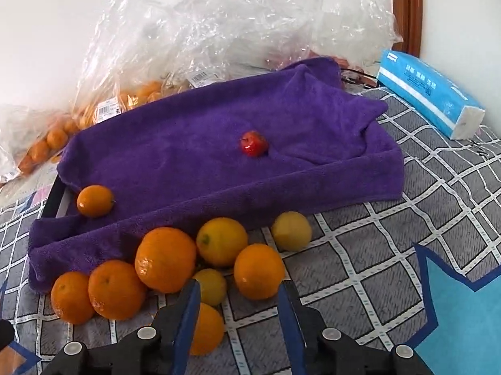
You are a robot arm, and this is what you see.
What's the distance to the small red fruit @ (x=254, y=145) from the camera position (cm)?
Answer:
21.7 cm
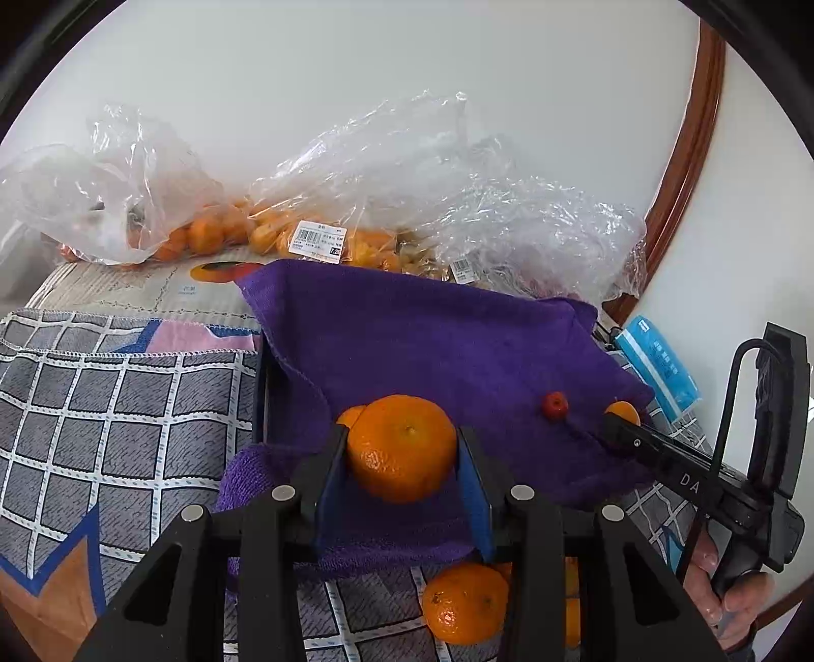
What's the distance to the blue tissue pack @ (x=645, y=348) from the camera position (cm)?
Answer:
33.9 cm
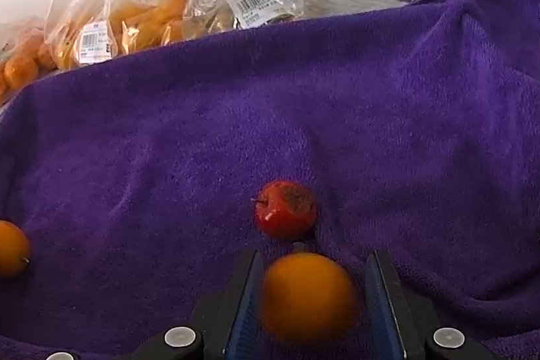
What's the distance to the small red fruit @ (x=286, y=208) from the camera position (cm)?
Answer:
15.5 cm
